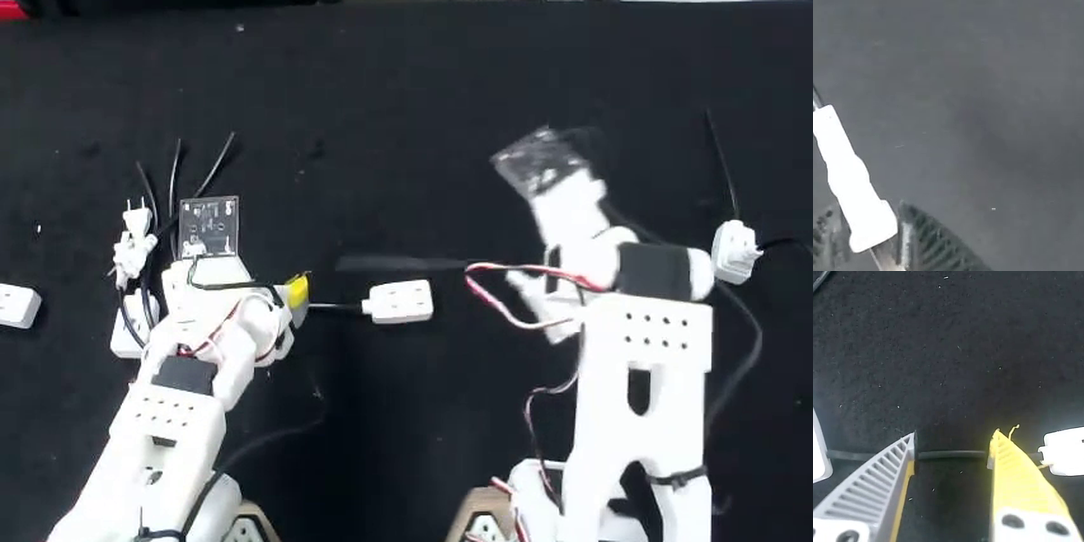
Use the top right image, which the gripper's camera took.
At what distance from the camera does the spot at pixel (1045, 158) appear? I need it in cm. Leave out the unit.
24.1
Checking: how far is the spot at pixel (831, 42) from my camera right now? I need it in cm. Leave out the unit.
19.8
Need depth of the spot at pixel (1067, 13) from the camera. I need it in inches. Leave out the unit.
9.0
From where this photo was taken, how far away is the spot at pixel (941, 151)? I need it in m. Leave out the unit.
0.222
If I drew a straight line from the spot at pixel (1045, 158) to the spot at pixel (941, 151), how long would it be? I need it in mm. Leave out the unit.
61
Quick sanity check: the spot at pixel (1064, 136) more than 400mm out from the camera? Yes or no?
no
